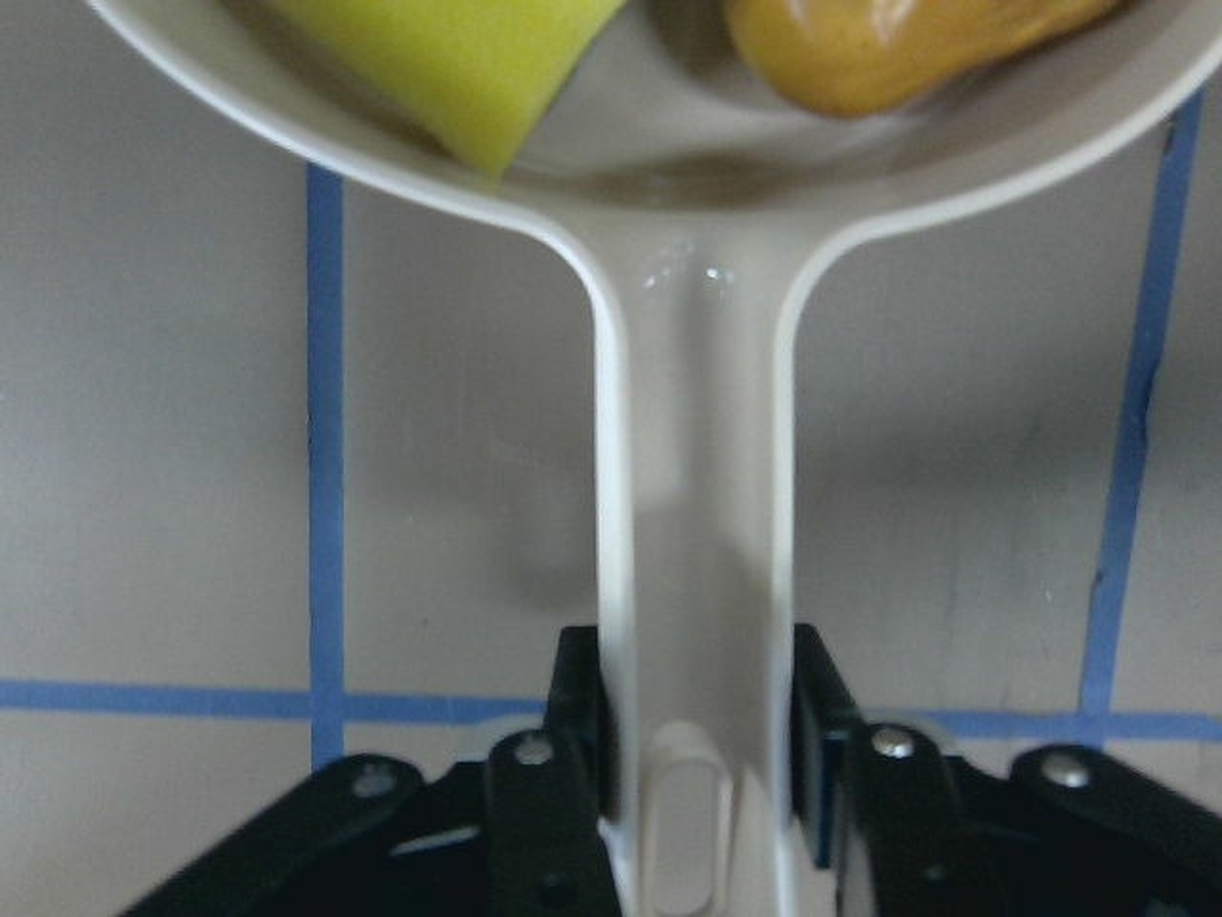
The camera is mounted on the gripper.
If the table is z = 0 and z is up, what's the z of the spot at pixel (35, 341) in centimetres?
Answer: About 0.0 cm.
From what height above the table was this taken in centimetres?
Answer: About 25.9 cm.
